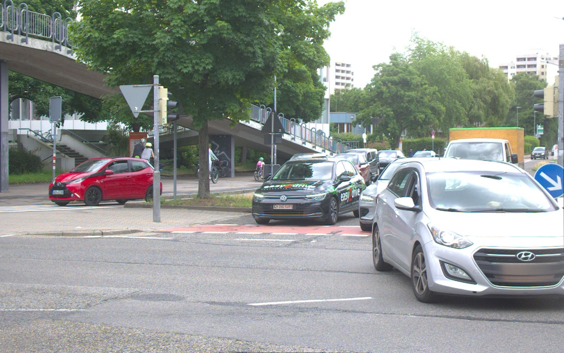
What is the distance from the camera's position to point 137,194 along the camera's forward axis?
1194 inches

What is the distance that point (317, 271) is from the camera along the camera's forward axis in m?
13.4

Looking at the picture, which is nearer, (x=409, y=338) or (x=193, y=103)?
(x=409, y=338)

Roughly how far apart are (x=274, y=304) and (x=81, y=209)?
1766cm

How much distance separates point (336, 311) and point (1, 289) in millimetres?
3936

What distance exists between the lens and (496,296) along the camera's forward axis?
9.86 m

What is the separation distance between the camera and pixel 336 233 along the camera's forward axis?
19248 mm

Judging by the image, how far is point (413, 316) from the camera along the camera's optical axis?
384 inches

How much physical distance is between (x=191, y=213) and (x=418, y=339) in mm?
17550

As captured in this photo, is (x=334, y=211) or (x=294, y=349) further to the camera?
(x=334, y=211)

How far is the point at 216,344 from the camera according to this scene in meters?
8.17

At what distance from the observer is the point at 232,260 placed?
48.4 feet

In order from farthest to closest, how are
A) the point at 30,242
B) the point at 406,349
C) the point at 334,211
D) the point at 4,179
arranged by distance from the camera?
1. the point at 4,179
2. the point at 334,211
3. the point at 30,242
4. the point at 406,349

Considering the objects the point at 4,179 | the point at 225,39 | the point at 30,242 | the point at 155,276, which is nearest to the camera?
the point at 155,276

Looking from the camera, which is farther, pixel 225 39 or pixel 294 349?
pixel 225 39

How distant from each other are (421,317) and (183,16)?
1611 centimetres

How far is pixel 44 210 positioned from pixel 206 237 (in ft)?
30.6

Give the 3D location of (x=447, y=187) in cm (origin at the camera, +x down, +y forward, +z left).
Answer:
(17, 1195, -199)

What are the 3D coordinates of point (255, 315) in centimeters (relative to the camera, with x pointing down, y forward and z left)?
(136, 973, 24)

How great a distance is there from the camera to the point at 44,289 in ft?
37.7

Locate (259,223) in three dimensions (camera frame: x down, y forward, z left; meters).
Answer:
(1.12, 22.69, 0.47)

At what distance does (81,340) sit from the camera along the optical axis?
321 inches

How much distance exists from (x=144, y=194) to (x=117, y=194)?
43.0 inches
